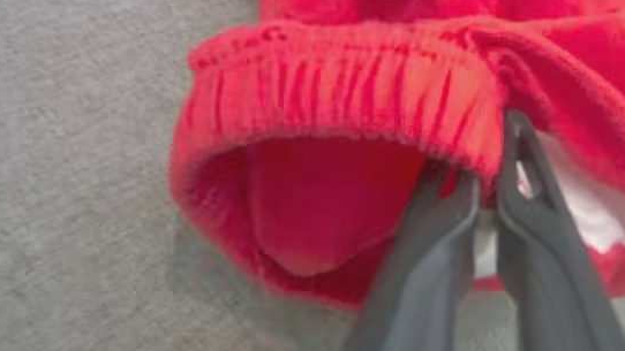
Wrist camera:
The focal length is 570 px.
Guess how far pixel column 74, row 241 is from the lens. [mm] 162 millimeters
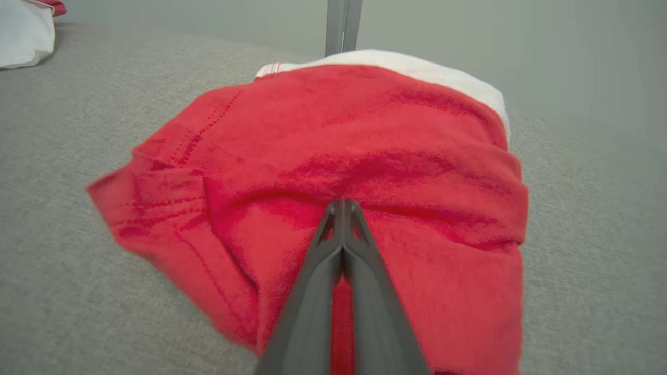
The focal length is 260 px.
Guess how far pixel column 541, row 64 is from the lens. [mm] 485 millimeters
